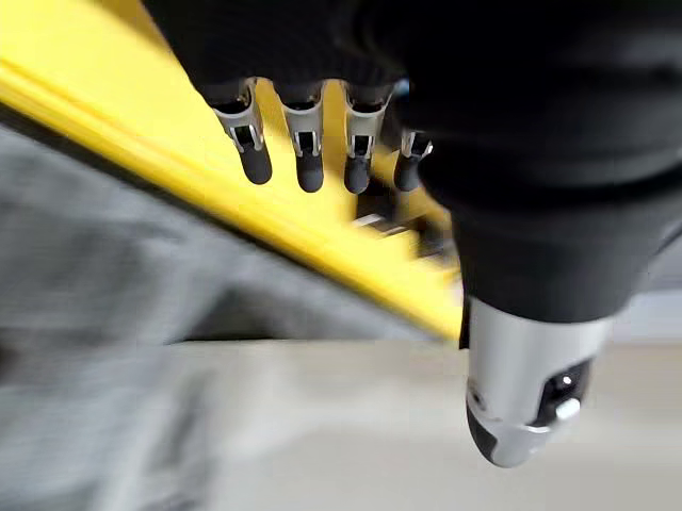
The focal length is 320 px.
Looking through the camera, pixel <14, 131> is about 471 millimetres away.
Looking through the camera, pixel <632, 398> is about 149 millimetres away.
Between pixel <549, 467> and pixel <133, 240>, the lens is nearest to pixel <549, 467>.
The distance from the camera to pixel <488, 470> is 157 millimetres.
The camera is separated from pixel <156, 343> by 535 millimetres.
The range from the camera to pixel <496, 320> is 69 millimetres.
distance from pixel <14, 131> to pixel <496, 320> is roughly 699 millimetres
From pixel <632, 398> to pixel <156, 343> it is 600 millimetres.
